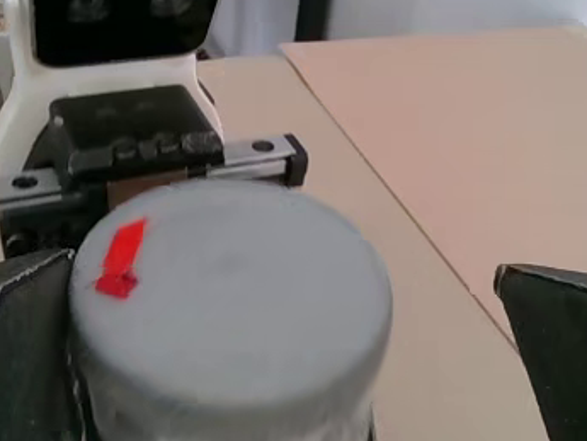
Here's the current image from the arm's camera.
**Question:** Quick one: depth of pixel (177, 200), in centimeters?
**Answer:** about 11.4 cm

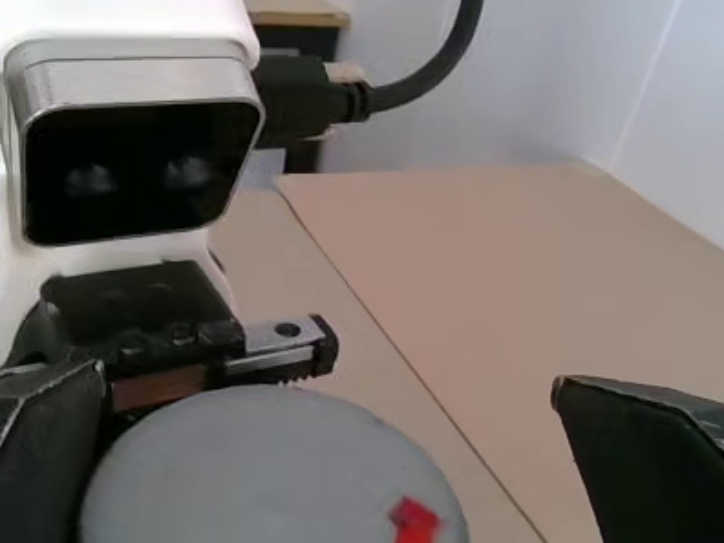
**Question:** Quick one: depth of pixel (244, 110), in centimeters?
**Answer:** about 12.7 cm

